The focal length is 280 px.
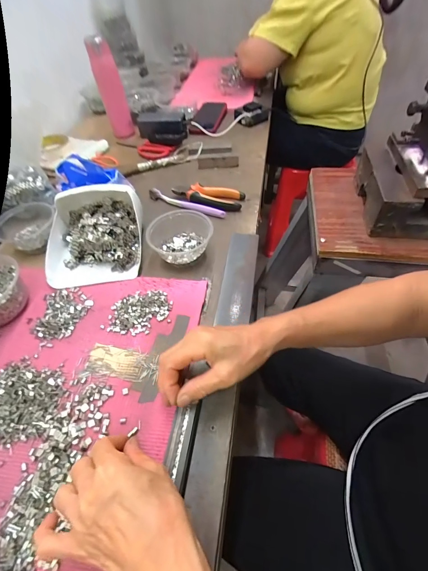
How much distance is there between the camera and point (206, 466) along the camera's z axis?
29.4cm

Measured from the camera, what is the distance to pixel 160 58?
1.119 m

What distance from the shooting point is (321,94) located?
3.030ft

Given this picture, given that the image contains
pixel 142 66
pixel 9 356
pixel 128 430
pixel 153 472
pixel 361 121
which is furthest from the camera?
pixel 142 66

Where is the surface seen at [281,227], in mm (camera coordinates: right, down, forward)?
(319, -274, 1308)

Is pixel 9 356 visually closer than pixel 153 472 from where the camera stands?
No

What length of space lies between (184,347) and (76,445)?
0.527 feet

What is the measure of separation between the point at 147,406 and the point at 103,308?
0.541 ft

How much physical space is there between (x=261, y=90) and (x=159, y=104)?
404 mm

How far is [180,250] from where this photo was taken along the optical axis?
1.571ft

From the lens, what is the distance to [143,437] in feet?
0.992

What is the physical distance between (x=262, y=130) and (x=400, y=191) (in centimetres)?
44.1

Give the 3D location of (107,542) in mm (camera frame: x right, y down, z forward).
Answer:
(-76, 185, 200)

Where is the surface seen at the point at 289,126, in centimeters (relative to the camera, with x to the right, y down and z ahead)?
(26.1, -54.8, 95.7)

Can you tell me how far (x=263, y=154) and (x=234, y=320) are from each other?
19.10 inches

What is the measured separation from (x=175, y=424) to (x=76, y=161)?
0.545 meters

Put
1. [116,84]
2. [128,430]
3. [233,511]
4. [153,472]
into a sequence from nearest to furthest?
[153,472] < [128,430] < [233,511] < [116,84]

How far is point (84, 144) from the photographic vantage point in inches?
29.19

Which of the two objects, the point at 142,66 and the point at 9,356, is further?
the point at 142,66

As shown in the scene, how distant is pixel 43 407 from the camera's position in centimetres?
32.5

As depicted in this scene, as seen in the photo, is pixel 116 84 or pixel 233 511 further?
pixel 116 84

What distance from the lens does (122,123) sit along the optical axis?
2.583 ft

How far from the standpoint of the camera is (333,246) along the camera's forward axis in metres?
0.525
